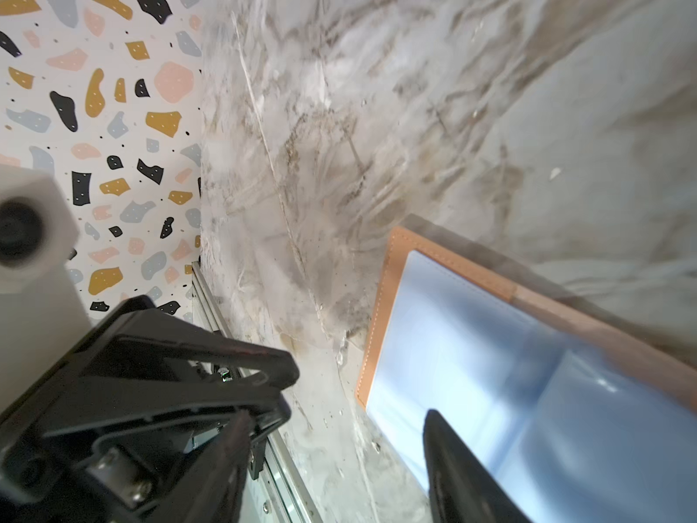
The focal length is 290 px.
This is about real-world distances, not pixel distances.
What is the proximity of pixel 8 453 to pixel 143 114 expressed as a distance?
0.53m

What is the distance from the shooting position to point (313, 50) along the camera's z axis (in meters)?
0.20

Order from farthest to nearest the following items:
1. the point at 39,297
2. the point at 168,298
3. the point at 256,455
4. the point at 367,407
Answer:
1. the point at 168,298
2. the point at 256,455
3. the point at 367,407
4. the point at 39,297

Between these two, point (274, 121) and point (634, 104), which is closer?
point (634, 104)

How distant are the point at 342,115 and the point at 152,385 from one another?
0.524ft

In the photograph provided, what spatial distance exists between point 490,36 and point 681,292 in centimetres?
9.4

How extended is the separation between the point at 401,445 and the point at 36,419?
0.14m

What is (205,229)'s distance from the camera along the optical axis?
1.600 feet

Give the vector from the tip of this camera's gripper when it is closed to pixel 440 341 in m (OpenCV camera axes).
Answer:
(0.041, -0.020, 0.026)

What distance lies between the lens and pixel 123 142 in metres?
0.47

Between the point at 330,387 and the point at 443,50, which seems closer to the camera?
the point at 443,50

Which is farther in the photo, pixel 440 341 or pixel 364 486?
pixel 364 486

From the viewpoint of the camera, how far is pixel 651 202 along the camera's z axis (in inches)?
3.12

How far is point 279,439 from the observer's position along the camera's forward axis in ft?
0.96

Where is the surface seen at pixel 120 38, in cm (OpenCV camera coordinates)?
(-34.1, -31.1, 42.1)

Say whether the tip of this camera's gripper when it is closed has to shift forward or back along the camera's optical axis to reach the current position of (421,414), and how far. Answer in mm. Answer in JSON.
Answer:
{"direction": "forward", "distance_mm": 38}

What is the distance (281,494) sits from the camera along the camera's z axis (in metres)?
0.29

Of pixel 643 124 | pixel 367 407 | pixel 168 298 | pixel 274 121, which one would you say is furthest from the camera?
pixel 168 298

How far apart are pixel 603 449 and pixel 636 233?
0.182 feet

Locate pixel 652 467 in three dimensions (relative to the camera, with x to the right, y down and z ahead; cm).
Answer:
(7.5, 4.8, 7.6)

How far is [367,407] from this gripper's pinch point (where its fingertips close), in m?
0.08

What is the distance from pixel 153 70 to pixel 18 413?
52.8cm

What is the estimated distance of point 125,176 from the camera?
48.6 cm

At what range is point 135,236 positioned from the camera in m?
0.53

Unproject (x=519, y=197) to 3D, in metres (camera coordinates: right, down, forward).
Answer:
(0.059, -0.021, 0.103)

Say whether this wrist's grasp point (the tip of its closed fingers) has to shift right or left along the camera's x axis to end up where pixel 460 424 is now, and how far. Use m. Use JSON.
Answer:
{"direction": "right", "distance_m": 0.048}

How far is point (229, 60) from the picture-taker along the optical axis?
1.085ft
